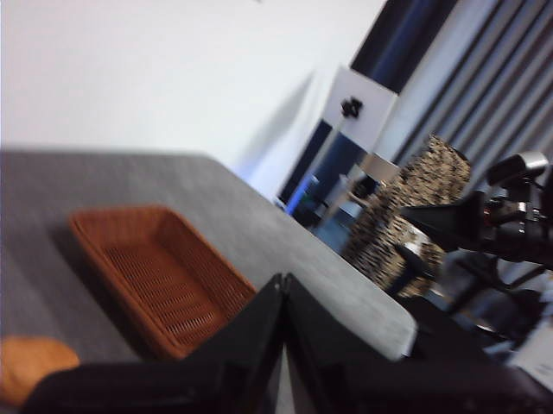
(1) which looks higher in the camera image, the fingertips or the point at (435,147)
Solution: The point at (435,147) is higher in the camera image.
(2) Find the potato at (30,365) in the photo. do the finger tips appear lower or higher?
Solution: The finger tips are higher in the photo.
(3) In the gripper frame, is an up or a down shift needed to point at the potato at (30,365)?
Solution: Move down.
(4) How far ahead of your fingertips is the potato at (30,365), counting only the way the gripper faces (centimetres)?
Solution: Around 16.5 cm forward.
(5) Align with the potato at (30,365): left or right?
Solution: Left, judging by the image.
